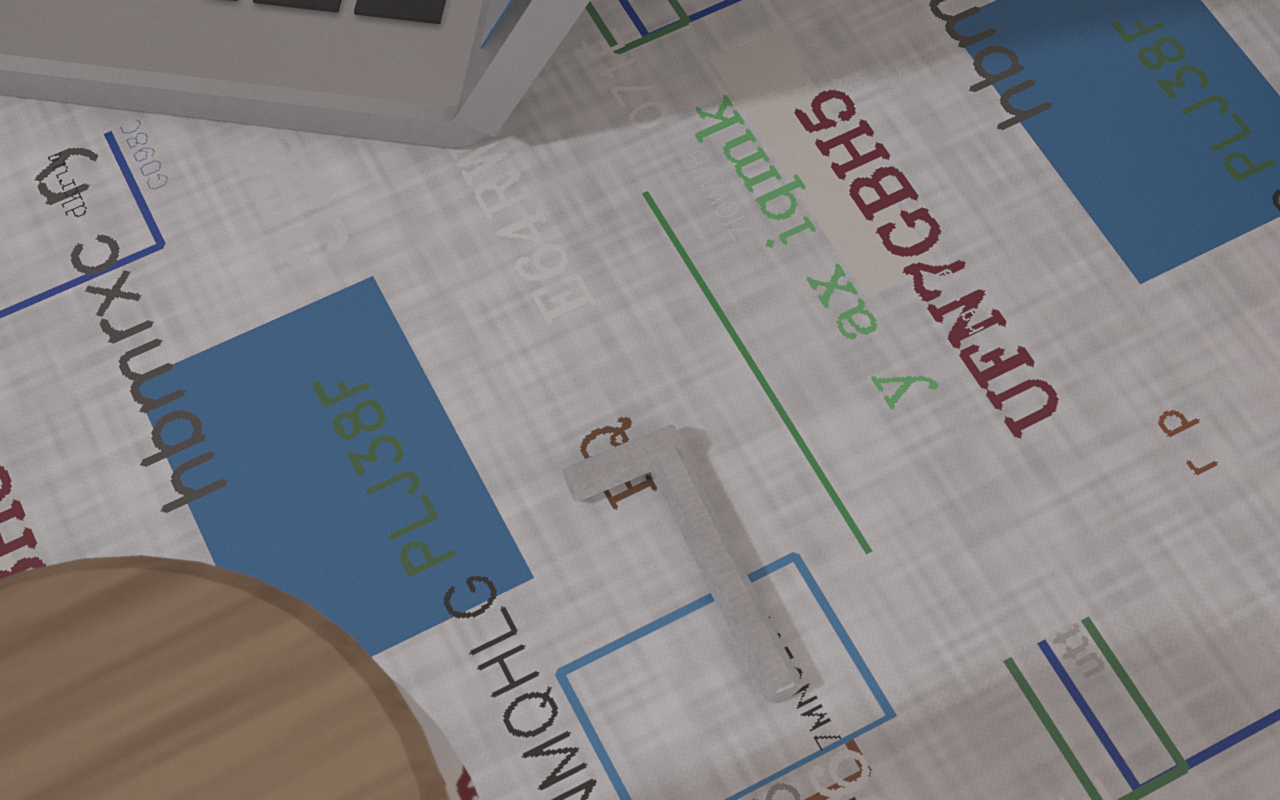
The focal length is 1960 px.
Along the viewing direction, how far away is the spot at x=427, y=83 in centimeters? Roughly is fine. Just the number. -> 35
Along the viewing direction, how far away is the spot at x=205, y=729 in centimeters? Roughly is fine. Just the number. -> 16
Along the viewing direction, how far away is the spot at x=726, y=293 in centimeters? Roughly is fine. Just the number. -> 34
Along the viewing direction, how far away is the spot at x=129, y=544 in centimeters? Roughly is fine. Just the number. -> 32
